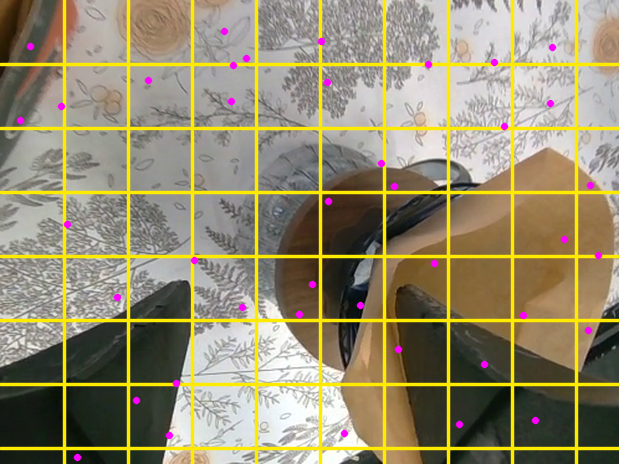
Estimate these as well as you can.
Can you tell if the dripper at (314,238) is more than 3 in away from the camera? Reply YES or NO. YES
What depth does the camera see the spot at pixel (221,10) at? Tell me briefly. About 11.1 in.
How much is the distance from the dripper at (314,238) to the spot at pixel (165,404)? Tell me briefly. 4.2 in
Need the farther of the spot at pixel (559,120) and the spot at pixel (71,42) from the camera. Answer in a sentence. The spot at pixel (559,120) is deeper.
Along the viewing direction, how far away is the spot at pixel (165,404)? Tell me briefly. Looks like 4.8 in.
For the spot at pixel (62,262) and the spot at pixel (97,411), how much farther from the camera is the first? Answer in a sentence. I'd say 7.6 in.
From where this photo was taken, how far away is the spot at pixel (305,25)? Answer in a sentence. The camera is 11.9 in from the spot at pixel (305,25).
